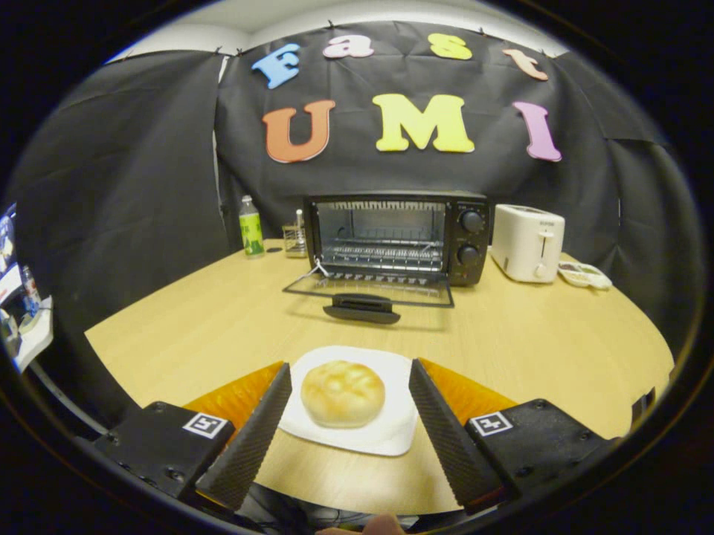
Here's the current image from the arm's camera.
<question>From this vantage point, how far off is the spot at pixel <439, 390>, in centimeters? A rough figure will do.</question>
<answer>approximately 10 cm</answer>
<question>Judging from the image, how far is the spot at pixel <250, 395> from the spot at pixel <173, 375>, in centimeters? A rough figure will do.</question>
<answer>approximately 25 cm</answer>
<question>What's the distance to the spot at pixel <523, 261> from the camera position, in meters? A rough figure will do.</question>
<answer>approximately 0.41 m</answer>
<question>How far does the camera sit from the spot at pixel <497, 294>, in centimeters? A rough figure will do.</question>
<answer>approximately 40 cm</answer>
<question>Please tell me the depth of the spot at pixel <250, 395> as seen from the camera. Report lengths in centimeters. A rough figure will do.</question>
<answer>approximately 9 cm</answer>
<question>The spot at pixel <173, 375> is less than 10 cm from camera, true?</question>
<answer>no</answer>
